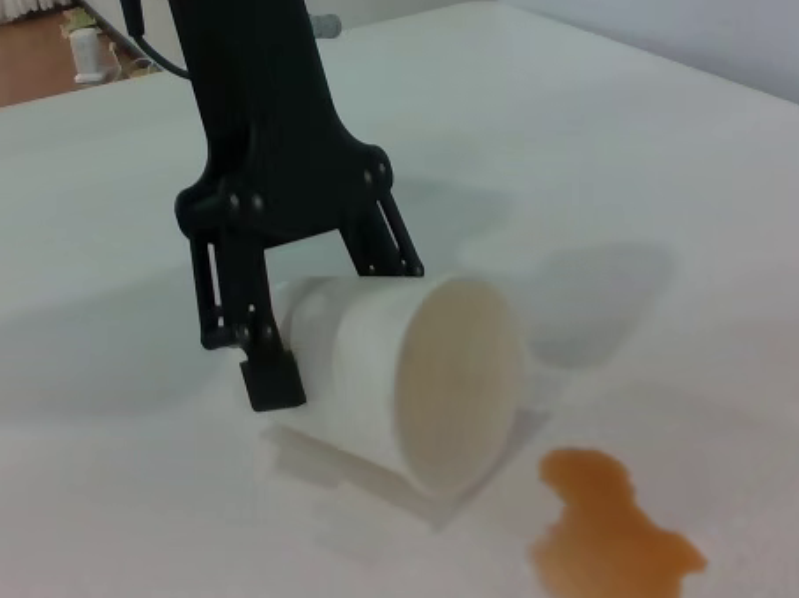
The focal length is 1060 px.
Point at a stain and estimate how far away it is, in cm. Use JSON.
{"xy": [608, 565], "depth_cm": 31.4}
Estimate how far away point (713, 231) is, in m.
0.482
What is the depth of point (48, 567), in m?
0.342
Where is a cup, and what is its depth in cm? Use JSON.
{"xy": [412, 363], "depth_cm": 31.2}
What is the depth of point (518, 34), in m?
0.771
